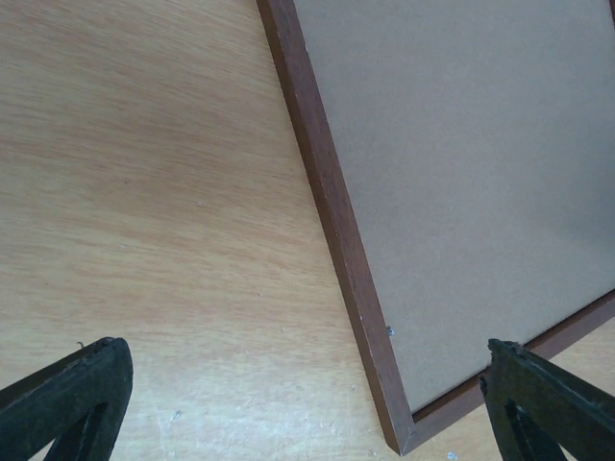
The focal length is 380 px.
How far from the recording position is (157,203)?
192 mm

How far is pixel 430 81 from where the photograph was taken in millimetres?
259

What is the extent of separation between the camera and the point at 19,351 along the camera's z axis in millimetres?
169

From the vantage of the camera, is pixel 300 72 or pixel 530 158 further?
pixel 530 158

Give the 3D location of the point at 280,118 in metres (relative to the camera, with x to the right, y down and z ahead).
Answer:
(-0.014, -0.064, 0.219)

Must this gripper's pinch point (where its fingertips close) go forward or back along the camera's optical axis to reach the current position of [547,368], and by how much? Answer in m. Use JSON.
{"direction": "back", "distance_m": 0.020}

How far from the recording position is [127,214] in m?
0.187

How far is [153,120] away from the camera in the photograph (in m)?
0.192

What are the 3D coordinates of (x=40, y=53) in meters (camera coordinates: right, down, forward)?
(-0.123, -0.082, 0.174)

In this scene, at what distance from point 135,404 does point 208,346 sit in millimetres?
44

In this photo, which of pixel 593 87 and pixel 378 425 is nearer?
pixel 378 425

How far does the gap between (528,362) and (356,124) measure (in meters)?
0.185

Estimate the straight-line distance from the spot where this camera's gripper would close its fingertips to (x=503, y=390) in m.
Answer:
0.046

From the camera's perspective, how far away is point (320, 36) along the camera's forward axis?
0.753 ft

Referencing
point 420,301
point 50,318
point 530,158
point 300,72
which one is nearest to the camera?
point 50,318

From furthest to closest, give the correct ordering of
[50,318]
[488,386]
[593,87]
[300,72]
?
[593,87] > [300,72] > [50,318] > [488,386]

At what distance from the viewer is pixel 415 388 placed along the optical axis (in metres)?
0.241

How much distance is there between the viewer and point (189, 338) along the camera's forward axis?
0.197m

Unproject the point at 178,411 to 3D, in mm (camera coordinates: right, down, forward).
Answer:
(-65, 95, 194)

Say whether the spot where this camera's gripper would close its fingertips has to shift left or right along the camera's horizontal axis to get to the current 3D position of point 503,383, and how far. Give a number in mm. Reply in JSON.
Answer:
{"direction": "right", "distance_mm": 44}

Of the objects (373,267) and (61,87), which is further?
(373,267)

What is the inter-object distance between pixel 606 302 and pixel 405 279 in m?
0.207

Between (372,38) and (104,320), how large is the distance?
228mm

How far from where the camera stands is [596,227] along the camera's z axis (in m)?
0.320

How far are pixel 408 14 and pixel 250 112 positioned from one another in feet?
0.448

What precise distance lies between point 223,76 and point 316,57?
0.060 m

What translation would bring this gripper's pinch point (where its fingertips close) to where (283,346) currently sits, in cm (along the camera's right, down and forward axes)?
(-1.2, 3.4, 12.1)
